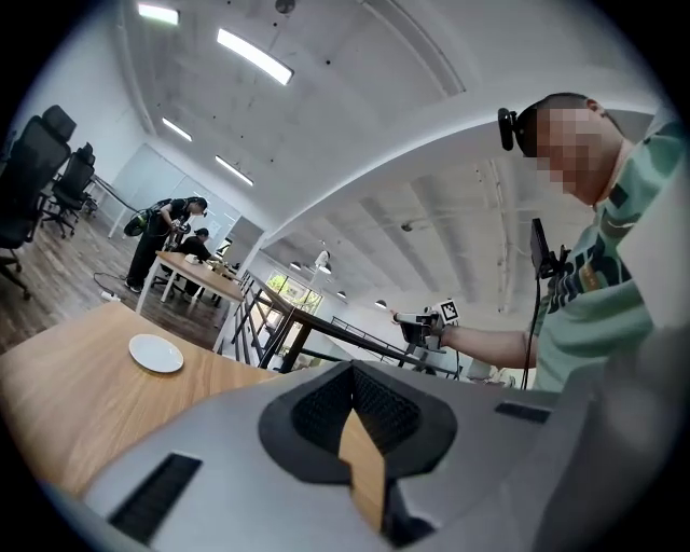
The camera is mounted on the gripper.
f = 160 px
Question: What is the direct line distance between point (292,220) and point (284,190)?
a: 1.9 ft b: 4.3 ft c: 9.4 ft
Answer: c

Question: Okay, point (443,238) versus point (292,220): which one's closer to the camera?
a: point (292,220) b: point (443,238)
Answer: a

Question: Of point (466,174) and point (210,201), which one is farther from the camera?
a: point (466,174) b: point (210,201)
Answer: b

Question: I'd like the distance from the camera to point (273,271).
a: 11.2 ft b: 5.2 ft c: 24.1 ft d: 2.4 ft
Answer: c

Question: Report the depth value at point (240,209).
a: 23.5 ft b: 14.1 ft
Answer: b

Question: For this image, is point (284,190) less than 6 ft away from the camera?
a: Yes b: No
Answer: b

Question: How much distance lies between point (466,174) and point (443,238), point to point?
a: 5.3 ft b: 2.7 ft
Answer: a

